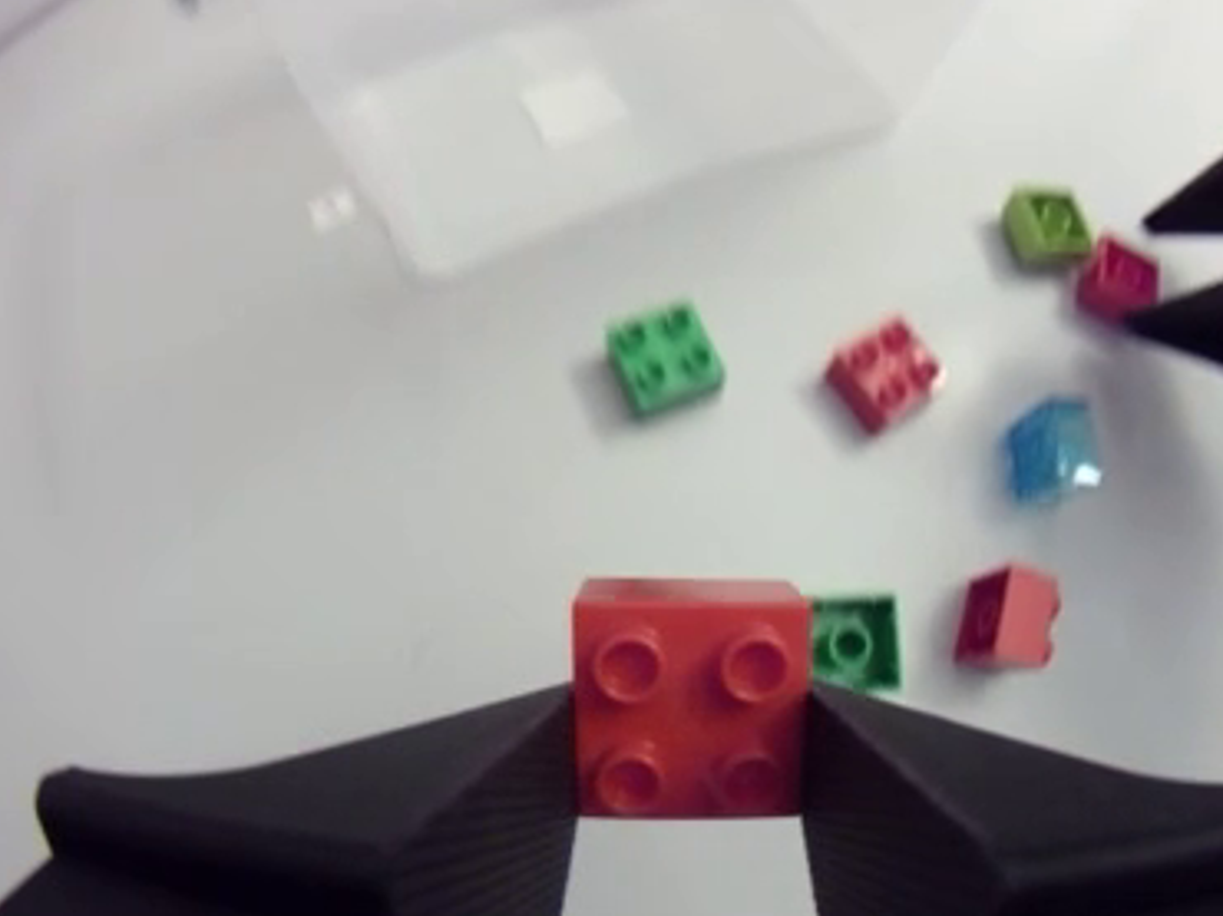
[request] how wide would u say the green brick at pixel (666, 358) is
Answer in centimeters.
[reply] roughly 3.3 cm
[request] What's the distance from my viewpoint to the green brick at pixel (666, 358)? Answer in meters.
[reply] roughly 0.246 m
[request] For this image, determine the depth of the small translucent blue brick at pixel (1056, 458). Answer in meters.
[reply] roughly 0.239 m
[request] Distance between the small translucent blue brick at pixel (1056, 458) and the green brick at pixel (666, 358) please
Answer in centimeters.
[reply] roughly 13.9 cm
